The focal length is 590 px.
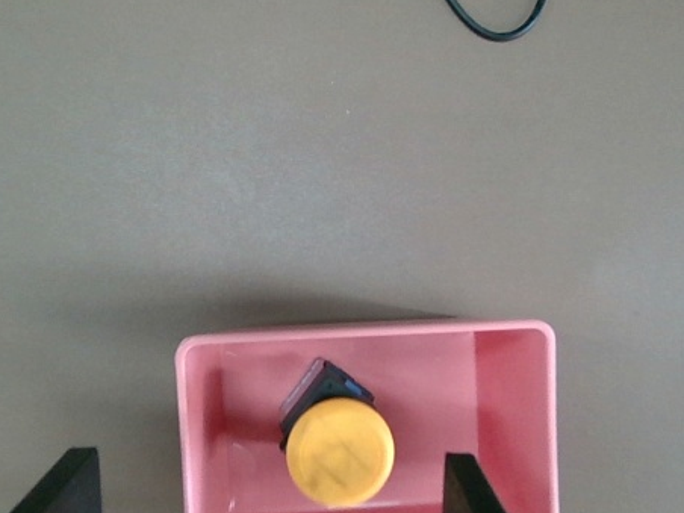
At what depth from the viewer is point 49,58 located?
27.3 cm

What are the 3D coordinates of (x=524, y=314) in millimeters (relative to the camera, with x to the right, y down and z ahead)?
(92, 29, 302)

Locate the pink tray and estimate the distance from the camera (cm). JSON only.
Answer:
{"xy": [518, 388], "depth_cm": 25.8}

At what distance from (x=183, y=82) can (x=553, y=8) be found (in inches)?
7.47

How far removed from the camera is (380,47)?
0.291 metres

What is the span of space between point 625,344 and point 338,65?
205 millimetres

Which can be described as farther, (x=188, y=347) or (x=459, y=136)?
(x=459, y=136)

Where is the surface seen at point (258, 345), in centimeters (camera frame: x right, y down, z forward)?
(-4.1, 4.3, 28.4)

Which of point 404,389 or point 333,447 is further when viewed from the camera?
point 404,389

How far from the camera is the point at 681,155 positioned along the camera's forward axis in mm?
310

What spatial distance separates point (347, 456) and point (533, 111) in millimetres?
196

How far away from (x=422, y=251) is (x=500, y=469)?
0.109 meters

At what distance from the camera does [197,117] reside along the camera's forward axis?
0.922 feet

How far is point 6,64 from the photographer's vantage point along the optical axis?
10.64 inches

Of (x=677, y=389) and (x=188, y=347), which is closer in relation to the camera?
(x=188, y=347)

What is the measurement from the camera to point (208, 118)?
0.282 meters

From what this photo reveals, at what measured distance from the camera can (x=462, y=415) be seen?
29.7cm

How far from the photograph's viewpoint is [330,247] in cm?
29.0
